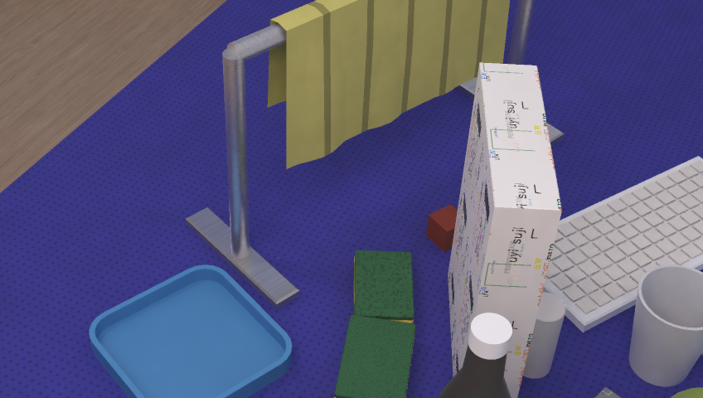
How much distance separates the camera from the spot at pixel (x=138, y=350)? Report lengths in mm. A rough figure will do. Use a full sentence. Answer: The camera sees the spot at pixel (x=138, y=350) at a depth of 1038 mm.
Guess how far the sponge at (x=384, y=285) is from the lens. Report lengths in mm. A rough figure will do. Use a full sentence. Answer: From the lens, the sponge at (x=384, y=285) is about 1086 mm away.
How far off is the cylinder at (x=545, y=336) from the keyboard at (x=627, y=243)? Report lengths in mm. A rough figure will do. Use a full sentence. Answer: The keyboard at (x=627, y=243) and the cylinder at (x=545, y=336) sit about 217 mm from each other.
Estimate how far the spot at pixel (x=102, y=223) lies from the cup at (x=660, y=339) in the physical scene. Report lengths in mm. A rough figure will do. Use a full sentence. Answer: The straight-line distance between the cup at (x=660, y=339) and the spot at pixel (x=102, y=223) is 593 mm.
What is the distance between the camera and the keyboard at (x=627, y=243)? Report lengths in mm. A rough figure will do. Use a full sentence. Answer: From where the picture was taken, the keyboard at (x=627, y=243) is about 1158 mm away.
